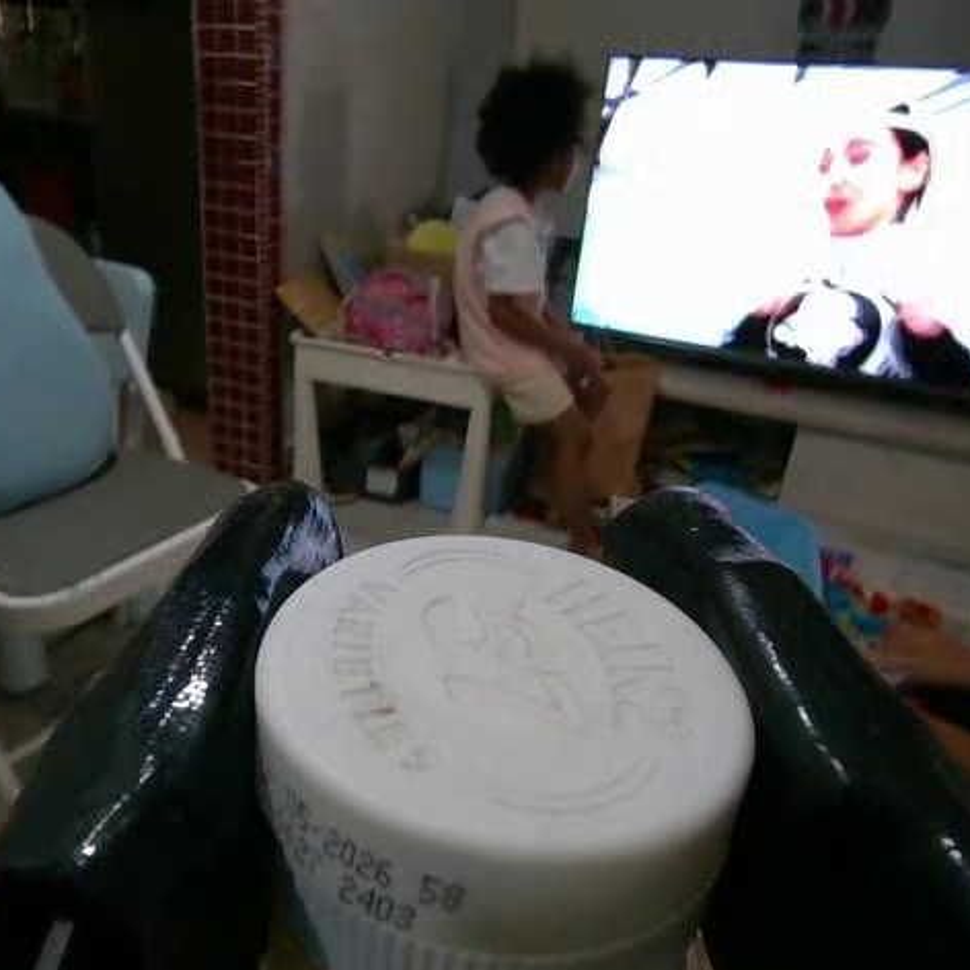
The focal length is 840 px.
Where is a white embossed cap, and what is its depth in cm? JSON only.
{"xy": [510, 738], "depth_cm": 5.9}
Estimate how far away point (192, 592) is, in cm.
7.0
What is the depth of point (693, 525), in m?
0.085
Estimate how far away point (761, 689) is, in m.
0.062
